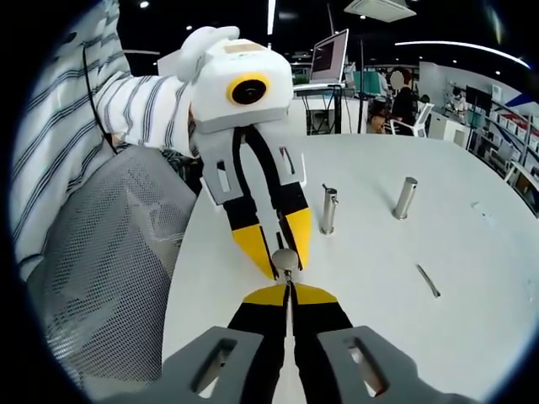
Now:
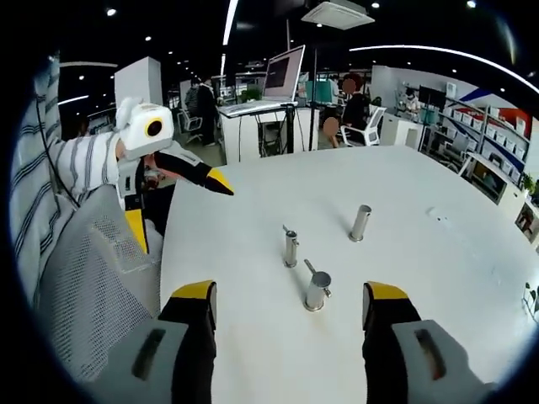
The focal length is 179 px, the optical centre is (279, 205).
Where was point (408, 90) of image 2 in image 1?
[455, 90]
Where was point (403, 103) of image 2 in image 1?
[451, 103]
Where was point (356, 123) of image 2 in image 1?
[405, 118]
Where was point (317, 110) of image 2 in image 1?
[365, 102]
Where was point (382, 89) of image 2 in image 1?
[430, 87]
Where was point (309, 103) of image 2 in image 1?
[358, 94]
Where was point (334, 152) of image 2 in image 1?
[382, 137]
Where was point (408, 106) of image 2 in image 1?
[456, 107]
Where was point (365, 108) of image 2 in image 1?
[413, 103]
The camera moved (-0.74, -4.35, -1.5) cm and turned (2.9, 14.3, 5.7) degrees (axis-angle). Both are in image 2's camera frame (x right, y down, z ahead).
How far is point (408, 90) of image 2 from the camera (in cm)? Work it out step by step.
Same point in image 1: (455, 90)
Lens distortion: too large to triangulate
Estimated depth ≈ 322.5 cm
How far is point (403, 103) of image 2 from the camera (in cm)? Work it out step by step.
Same point in image 1: (451, 103)
Lens distortion: too large to triangulate
Estimated depth ≈ 322.5 cm
